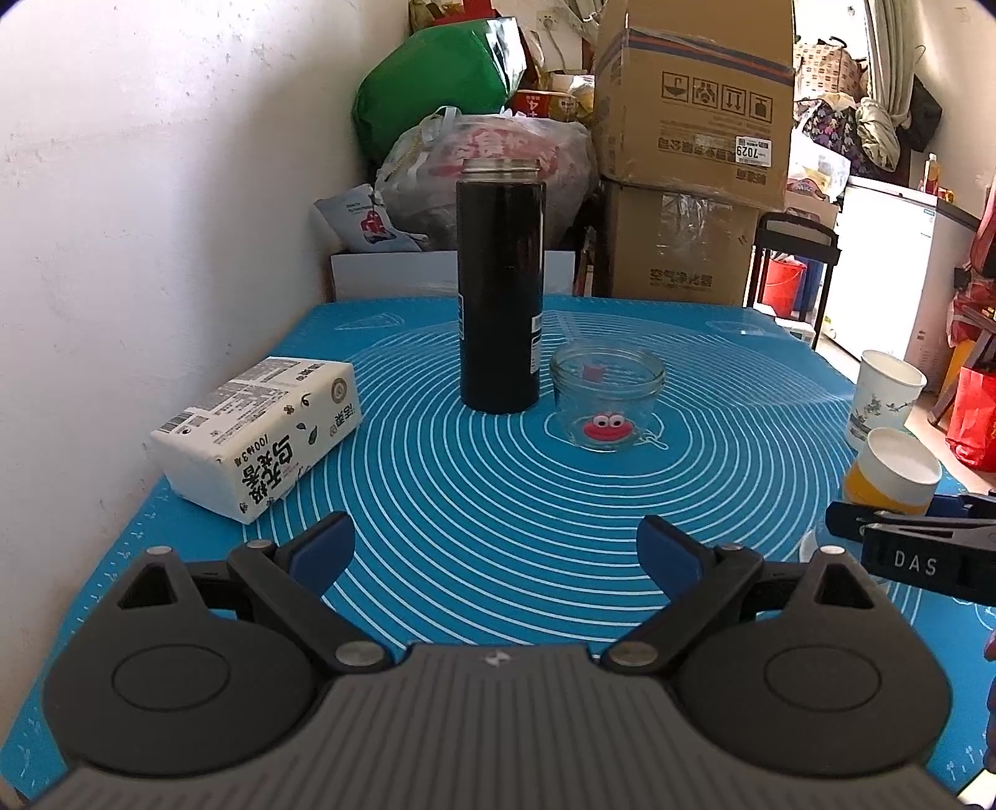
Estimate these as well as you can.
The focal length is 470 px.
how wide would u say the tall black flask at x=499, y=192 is 62 millimeters
